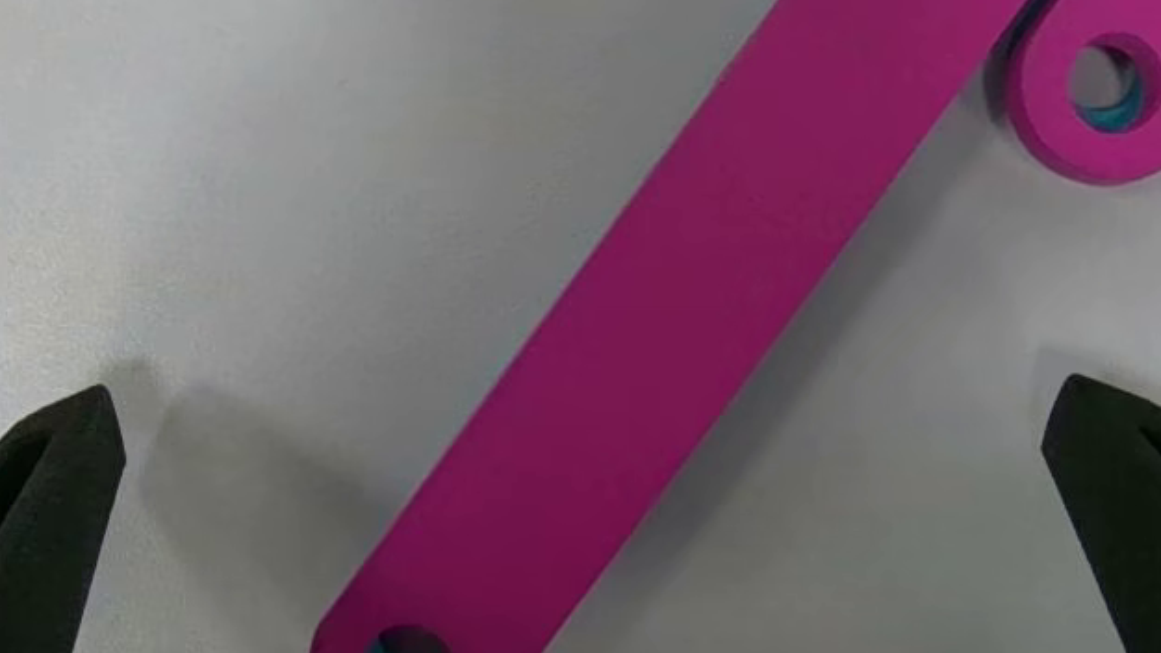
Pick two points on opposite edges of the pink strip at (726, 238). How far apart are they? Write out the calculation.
True size ≈ 2.0 cm
Edges: (645, 178), (804, 296)
Apparent size = √((804 - 645)² + (296 - 178)²) = 198 px
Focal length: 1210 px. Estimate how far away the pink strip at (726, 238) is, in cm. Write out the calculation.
Depth = focal length · true size / apparent size = 1210 · 2.0 / 198 = 12.2 cm
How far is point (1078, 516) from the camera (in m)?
0.121
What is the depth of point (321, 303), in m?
0.134
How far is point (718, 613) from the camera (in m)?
0.135
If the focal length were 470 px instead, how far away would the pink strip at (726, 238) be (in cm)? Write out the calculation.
Depth = focal length · true size / apparent size = 470 · 2.0 / 198 = 4.7 cm
